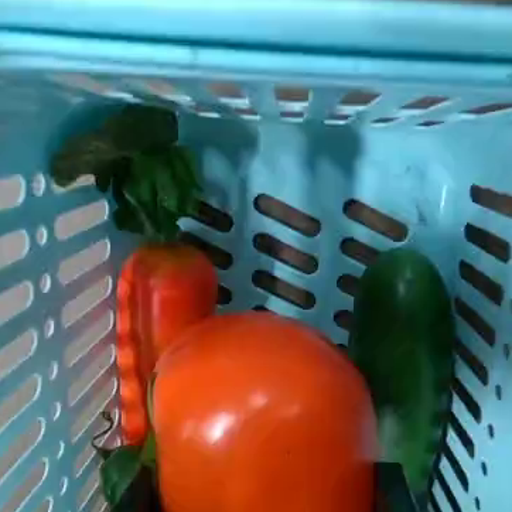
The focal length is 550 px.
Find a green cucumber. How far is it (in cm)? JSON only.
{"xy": [402, 333], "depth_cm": 23.8}
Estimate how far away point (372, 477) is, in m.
0.148
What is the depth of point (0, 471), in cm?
16.6
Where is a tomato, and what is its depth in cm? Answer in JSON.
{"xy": [263, 415], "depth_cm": 13.3}
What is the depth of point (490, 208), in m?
0.219
